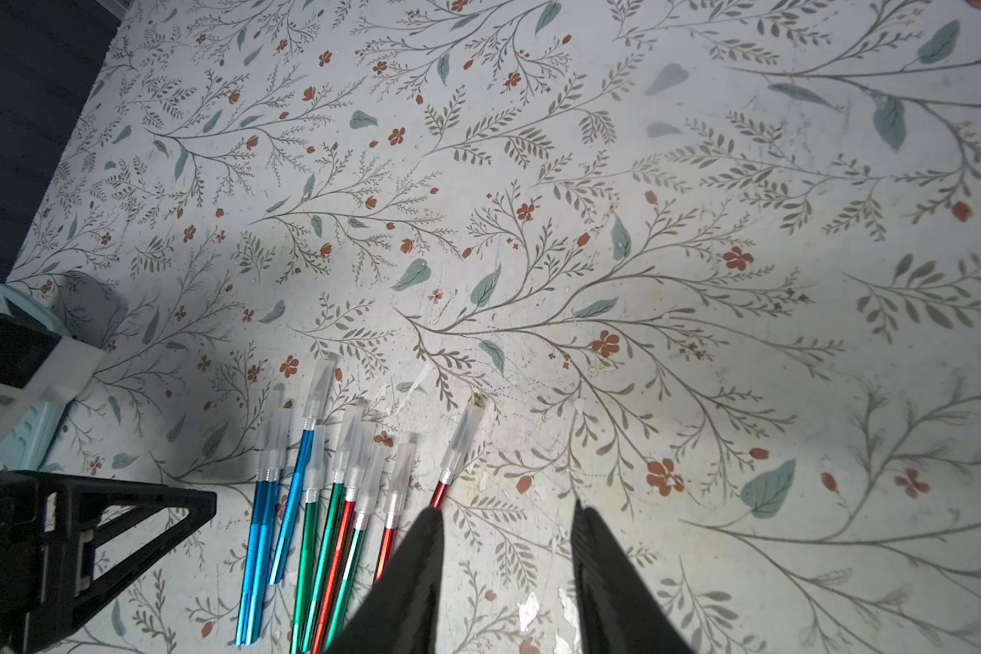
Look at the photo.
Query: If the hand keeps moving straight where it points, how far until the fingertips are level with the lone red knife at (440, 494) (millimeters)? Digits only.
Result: 97
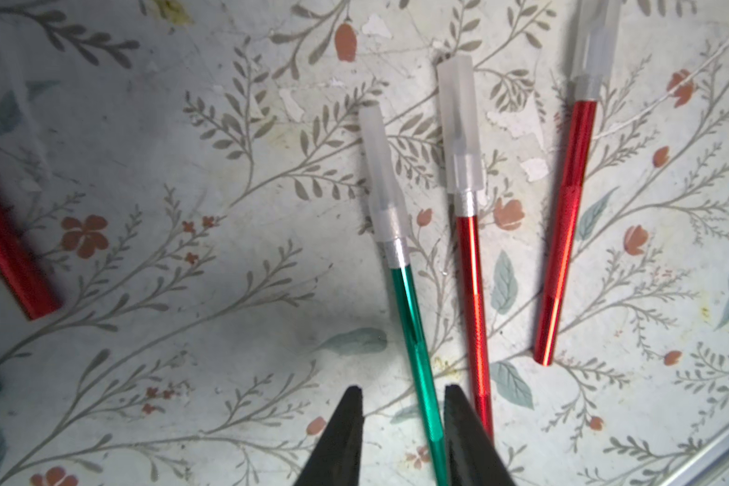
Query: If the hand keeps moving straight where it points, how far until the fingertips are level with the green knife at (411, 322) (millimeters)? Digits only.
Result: 23
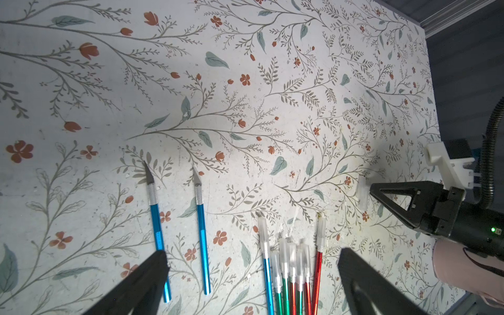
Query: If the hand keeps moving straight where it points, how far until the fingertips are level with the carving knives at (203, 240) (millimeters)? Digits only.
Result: 76
